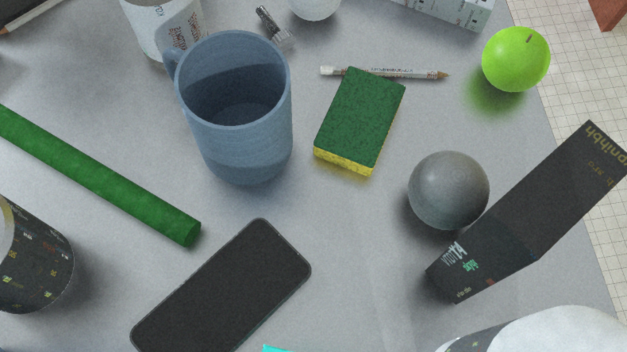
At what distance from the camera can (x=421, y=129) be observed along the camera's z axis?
511 millimetres

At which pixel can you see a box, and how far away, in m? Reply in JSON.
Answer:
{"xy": [532, 213], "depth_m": 0.302}

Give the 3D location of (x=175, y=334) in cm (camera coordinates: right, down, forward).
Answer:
(-10.9, 12.5, 43.2)

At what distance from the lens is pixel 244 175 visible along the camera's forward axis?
0.47 metres

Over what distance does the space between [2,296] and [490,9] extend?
1.561 feet

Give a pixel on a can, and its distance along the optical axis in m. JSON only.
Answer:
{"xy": [10, 254], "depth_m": 0.359}

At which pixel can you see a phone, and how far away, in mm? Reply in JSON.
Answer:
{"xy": [221, 302], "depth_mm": 442}

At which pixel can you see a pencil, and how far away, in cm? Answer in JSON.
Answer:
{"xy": [43, 7], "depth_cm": 54.5}

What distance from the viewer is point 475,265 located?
0.37 m

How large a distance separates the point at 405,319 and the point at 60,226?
0.996 feet

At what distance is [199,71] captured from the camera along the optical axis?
1.427 ft

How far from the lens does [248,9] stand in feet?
1.83

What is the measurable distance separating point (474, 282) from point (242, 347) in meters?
0.19

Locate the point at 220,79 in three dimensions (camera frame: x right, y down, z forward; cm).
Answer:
(-8.0, -8.2, 46.5)

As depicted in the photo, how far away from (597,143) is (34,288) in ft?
1.30

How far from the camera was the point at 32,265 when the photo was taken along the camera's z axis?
0.39 metres

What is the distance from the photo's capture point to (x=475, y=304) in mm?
453

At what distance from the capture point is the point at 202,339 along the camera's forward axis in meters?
0.43
